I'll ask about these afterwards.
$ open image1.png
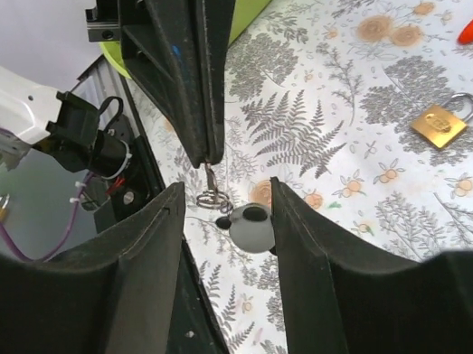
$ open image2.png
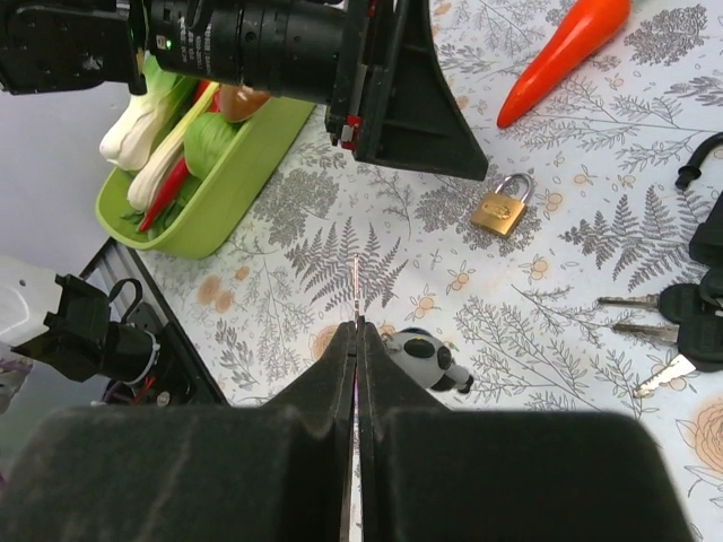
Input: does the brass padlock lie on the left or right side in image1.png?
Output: right
